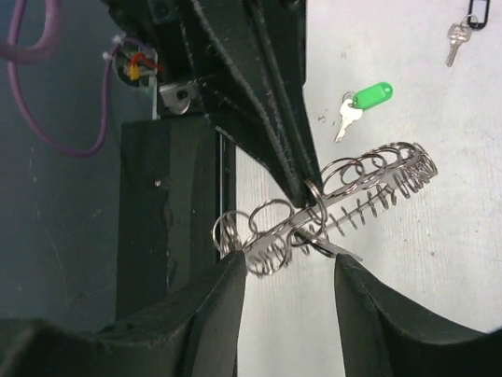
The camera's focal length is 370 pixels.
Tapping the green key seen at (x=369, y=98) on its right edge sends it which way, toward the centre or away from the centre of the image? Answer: Toward the centre.
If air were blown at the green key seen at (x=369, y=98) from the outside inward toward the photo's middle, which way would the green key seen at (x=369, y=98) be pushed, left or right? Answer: Left.
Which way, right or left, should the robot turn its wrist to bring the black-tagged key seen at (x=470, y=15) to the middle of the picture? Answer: Right.
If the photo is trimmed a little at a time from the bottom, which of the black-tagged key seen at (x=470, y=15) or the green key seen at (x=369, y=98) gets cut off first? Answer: The green key.
